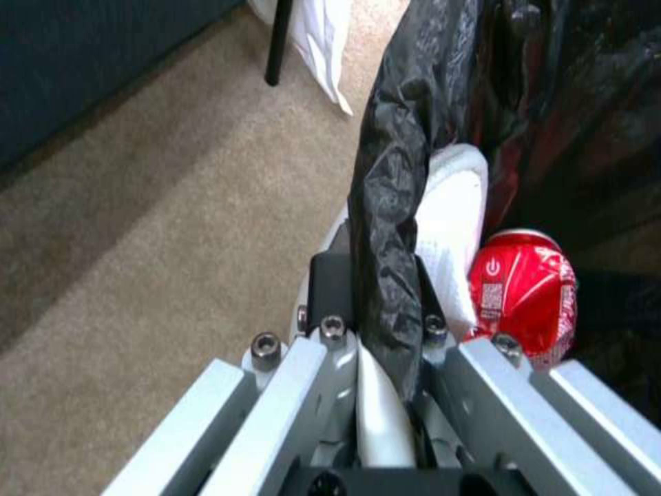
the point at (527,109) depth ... 7.0 in
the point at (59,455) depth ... 13.0 in
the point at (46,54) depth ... 8.7 in
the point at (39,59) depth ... 8.6 in
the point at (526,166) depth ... 8.0 in
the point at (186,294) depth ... 16.6 in
